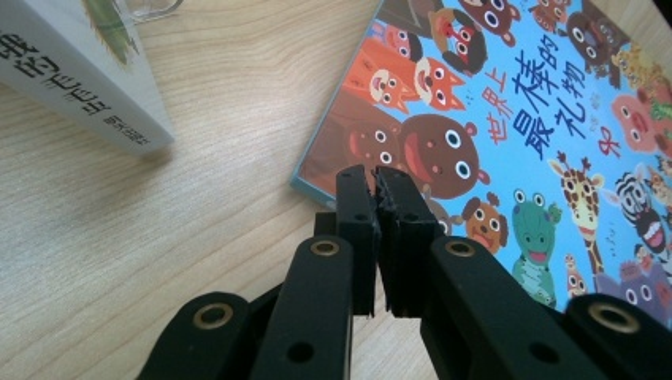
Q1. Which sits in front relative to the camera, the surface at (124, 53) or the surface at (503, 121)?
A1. surface at (124, 53)

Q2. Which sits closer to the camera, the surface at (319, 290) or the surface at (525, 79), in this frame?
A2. surface at (319, 290)

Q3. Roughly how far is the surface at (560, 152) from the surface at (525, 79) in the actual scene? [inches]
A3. 1.9

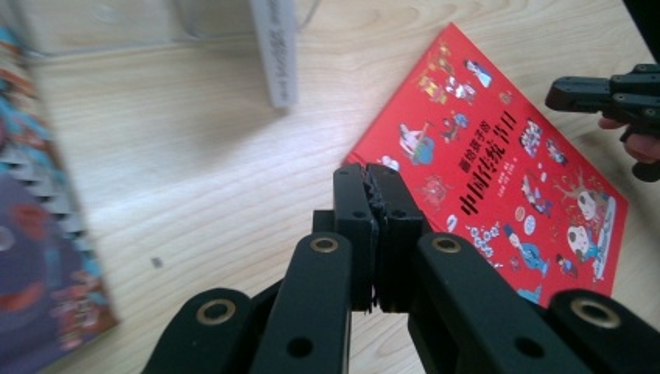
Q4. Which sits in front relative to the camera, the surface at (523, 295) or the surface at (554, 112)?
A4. surface at (523, 295)

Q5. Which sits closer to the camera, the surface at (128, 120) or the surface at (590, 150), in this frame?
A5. surface at (128, 120)

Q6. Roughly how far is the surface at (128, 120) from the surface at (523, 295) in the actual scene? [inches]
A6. 11.0

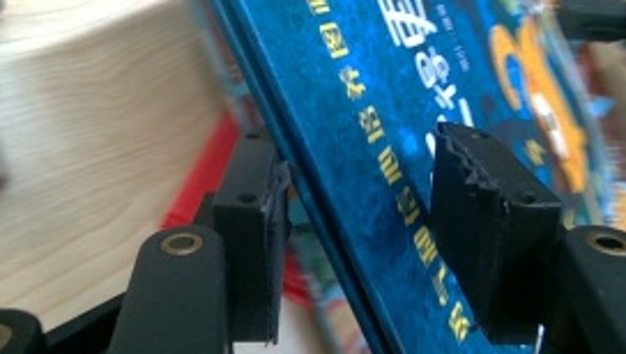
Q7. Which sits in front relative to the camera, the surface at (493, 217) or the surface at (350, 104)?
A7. surface at (493, 217)

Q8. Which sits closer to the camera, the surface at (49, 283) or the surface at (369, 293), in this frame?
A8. surface at (369, 293)

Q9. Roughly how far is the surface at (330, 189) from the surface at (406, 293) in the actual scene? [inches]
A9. 1.1

